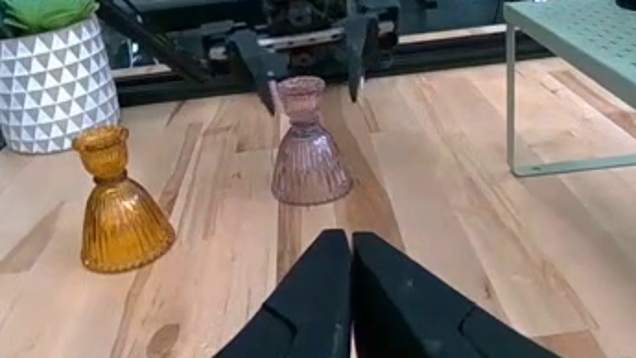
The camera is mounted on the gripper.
### how far the point at <424, 163> from the point at <603, 246>
Give it in centimetres. Just the number.
17.5

### In terms of depth, which comes first from the camera: the point at <188, 268> or the point at <279, 61>?
point at <188, 268>

### the camera and the point at <603, 246> less than 20 centimetres apart? (yes/no)
no

### Is the point at <424, 163> farther from the camera than the point at <633, 231>, or is it the other way around?
point at <424, 163>

### Range to the point at <72, 100>, in centimetres? Just the number.
64.2

### How far from the camera would you say the point at <295, 259> is, in centimetres? Just the number.
42.3

### What is the Euclidean distance between the point at <279, 61> and the point at <72, 100>, in centimetres? Just the number.
27.7

